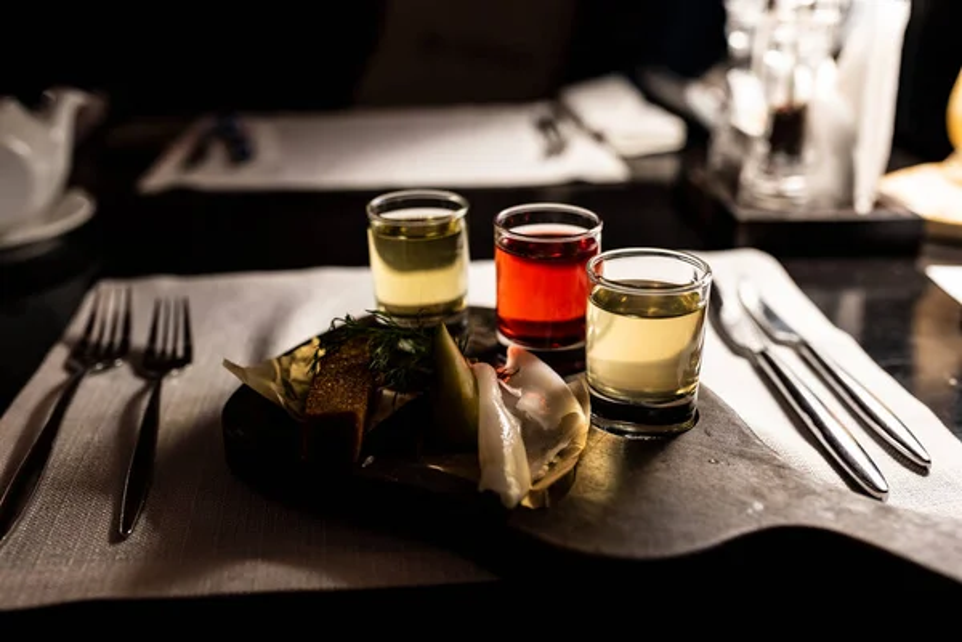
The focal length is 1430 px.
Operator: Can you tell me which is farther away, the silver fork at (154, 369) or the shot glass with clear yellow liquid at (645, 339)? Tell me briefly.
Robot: The silver fork is the farther one.
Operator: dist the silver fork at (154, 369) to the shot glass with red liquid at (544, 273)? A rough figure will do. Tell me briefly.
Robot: Roughly 7 inches in a straight line.
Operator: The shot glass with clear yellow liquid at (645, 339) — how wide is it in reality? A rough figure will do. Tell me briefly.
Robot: Close to 2 inches.
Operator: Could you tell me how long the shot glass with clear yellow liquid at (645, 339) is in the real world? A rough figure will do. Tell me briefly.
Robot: Probably 3 inches.
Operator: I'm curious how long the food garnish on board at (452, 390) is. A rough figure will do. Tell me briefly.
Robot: 6 inches or so.
